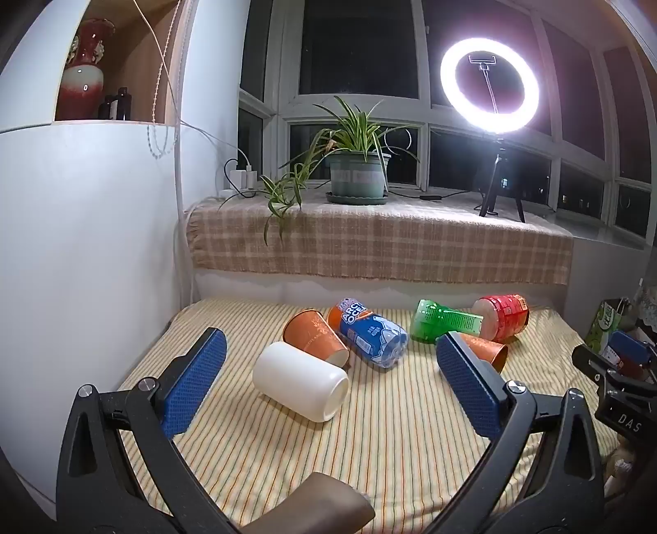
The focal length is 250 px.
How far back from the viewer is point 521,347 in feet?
1.132

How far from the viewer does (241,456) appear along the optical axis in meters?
0.198

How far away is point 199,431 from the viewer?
218mm

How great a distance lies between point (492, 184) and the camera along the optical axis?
1.559 feet

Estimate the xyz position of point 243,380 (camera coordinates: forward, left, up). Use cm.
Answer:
(31.1, 12.0, -16.9)

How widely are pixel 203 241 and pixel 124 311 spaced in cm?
23.6

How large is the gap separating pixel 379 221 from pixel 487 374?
408 millimetres

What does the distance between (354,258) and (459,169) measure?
99.2 cm

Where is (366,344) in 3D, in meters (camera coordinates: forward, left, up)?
(0.339, -0.053, -0.118)

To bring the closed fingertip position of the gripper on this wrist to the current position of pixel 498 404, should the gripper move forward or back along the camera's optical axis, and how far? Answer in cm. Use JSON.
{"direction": "back", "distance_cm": 7.5}

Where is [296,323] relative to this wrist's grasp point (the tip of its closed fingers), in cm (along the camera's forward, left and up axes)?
(22.4, 4.7, -5.7)

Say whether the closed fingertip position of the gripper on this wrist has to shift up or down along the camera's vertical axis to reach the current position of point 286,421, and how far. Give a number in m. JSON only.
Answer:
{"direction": "down", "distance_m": 0.157}

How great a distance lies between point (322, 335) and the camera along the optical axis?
0.334 metres

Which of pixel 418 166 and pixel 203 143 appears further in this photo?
pixel 418 166

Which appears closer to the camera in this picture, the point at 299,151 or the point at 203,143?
the point at 203,143

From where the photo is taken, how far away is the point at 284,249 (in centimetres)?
49.7

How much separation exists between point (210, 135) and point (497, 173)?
718mm

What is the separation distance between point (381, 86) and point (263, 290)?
1097mm

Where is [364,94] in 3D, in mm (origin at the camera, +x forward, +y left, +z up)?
(1005, -167, 782)

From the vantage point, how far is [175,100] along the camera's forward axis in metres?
0.394

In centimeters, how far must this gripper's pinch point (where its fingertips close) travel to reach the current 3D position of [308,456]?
19.2

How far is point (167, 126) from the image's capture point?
1.315ft

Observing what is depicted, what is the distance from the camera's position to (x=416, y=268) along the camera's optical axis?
0.479m

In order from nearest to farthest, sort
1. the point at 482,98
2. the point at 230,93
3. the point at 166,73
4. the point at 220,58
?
1. the point at 166,73
2. the point at 482,98
3. the point at 220,58
4. the point at 230,93

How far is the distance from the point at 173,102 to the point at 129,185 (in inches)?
8.53

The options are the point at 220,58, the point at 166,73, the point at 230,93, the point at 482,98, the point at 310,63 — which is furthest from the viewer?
the point at 310,63

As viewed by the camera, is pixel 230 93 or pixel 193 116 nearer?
pixel 193 116
